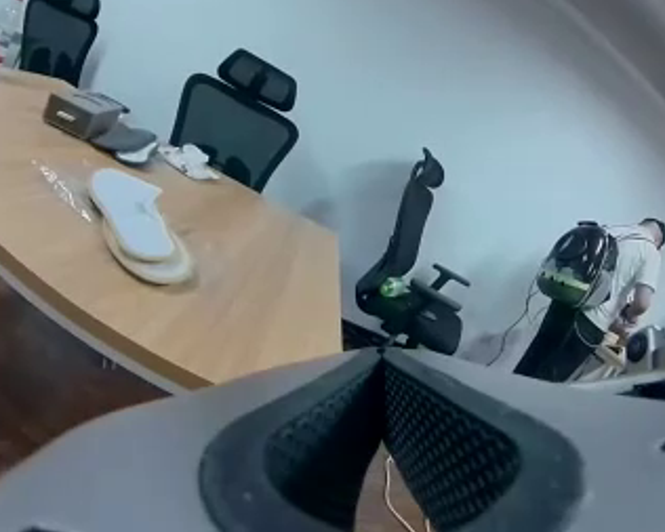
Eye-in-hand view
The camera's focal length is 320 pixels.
Question: I'd like the distance from the camera to the slippers at column 139, row 228.
Answer: 42 centimeters

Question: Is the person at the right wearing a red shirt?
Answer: No, it's white.

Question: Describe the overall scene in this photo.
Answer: The photo shows a room with a pale wall, a wooden table and several black office chairs. Pale slipper-like items, a dark box and other small things lie on the table, while a person stands bent forward at the right. Part of a grey device with dark textured surfaces fills the bottom of the view.

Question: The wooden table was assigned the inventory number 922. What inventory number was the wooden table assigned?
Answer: The wooden table was assigned inventory number 922.

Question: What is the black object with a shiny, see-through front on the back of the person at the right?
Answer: A backpack

